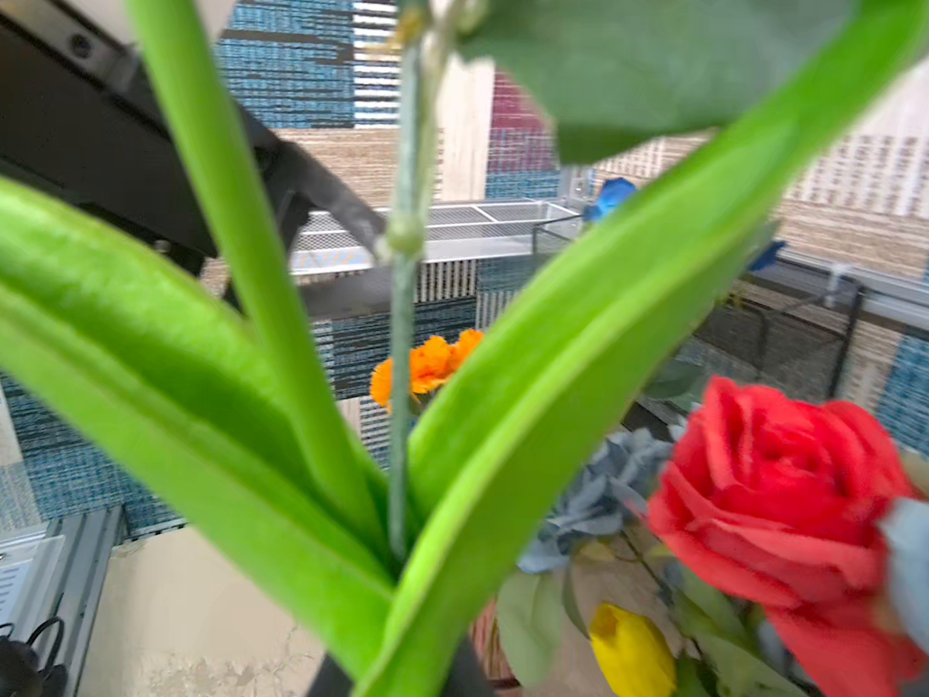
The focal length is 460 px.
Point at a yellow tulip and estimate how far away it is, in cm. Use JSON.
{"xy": [631, 655], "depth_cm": 21.5}
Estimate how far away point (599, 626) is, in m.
0.224
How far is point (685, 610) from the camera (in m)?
0.205
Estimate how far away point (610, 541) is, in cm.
22.5
